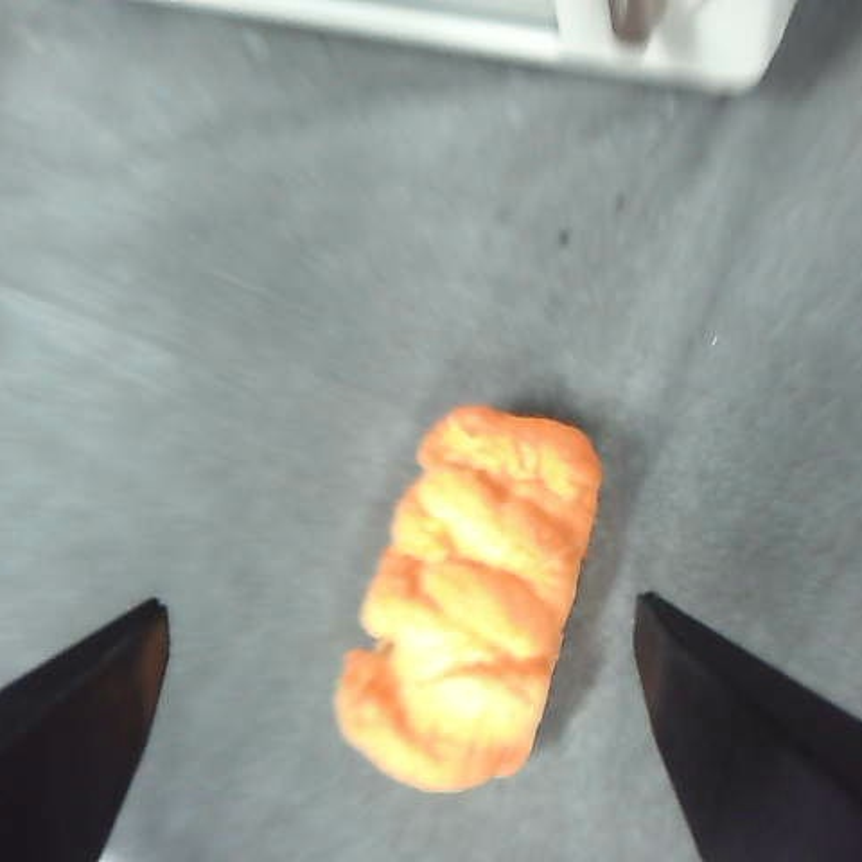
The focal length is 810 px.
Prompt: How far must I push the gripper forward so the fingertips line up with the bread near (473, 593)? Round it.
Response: 8 cm

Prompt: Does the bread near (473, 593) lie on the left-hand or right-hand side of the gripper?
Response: right

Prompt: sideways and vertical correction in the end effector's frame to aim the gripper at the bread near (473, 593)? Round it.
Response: 2 cm right / 5 cm down

